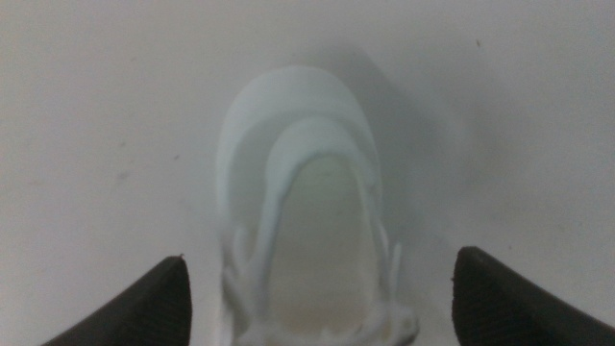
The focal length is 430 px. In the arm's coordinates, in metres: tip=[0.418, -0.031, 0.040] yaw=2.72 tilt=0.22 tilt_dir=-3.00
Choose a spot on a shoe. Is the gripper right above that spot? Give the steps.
Shoe: at (307, 192)
Going straight down, the gripper lands at: (311, 248)
Error right in the image ≈ 0.000 m
Error up in the image ≈ 0.019 m
Image right, in the arm's axes = (cos(yaw), sin(yaw)) = (cos(2.72), sin(2.72)) = (-0.912, 0.409)
Image up, in the arm's axes = (-sin(yaw), cos(yaw)) = (-0.409, -0.912)
Move = error right * image right + error up * image up = 0.000 * (-0.912, 0.409) + 0.019 * (-0.409, -0.912) = (-0.008, -0.017) m
New position = tip + move = (0.418, -0.031) + (-0.008, -0.017) = (0.410, -0.048) m
Distance to move = sqrt((-0.008)^2 + (-0.017)^2) = 0.019 m
Lined up (within 0.02 m)? 0.019 < 0.02, so yes
